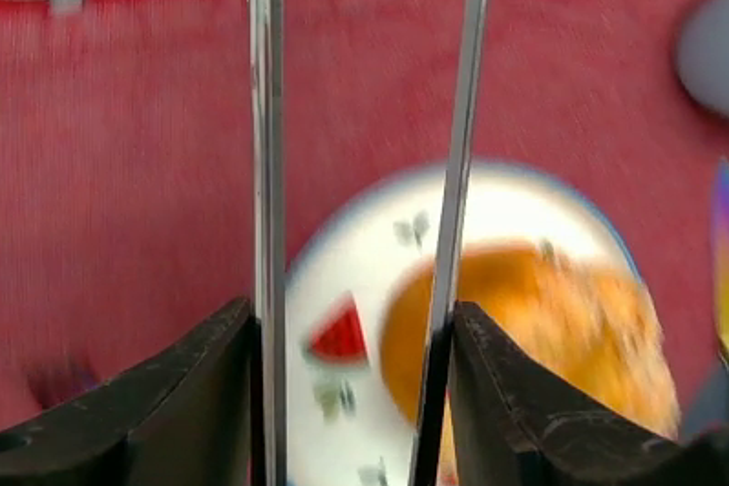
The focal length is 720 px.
Input: Which side of the bun at 581,318 is its far side from the gripper, left or right, as the camera sees it?
Output: right
Input: Suppose a robot must pull the bun at 581,318, not push it, so it ends up further off-centre in the image. Which side of the bun at 581,318 should the gripper hold, right or left?
Output: right
